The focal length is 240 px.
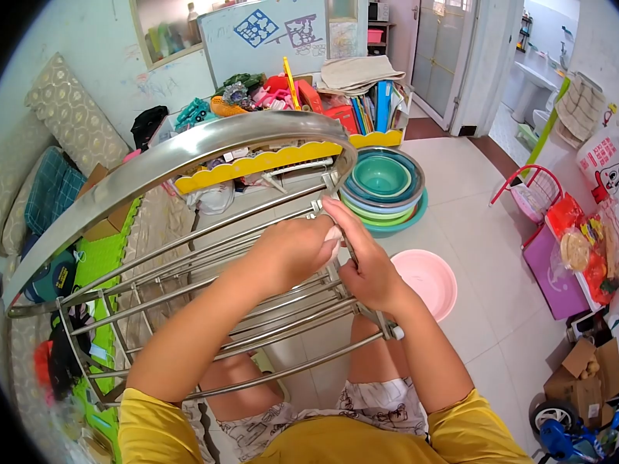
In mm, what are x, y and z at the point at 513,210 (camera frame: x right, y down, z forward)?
(1390, -151, 1182)

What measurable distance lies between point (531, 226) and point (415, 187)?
0.903 m

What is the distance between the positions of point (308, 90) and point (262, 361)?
1123 millimetres

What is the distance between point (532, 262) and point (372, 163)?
1.094m

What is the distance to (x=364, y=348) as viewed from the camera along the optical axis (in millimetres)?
432

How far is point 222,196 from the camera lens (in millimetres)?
1250

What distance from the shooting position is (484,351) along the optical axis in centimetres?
71.9

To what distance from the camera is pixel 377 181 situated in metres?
1.055

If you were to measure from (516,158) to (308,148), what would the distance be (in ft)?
7.131

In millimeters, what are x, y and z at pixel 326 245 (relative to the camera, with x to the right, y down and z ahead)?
(20, 16, 282)

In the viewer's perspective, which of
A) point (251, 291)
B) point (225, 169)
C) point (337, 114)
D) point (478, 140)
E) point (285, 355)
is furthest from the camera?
point (478, 140)

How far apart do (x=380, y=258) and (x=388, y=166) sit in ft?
2.844

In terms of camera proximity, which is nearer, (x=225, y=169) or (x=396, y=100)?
(x=396, y=100)

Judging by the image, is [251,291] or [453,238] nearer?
[251,291]

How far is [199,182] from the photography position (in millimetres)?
1080

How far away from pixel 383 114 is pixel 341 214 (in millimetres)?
991

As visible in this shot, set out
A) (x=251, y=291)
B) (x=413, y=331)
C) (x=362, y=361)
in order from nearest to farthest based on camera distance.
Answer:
(x=251, y=291), (x=413, y=331), (x=362, y=361)

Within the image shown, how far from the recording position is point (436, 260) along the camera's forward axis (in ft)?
2.941

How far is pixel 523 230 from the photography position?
1026mm

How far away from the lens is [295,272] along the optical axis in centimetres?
24.4

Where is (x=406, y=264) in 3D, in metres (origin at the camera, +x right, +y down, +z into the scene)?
(0.441, 0.151, 1.012)

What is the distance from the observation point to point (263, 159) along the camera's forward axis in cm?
105.7
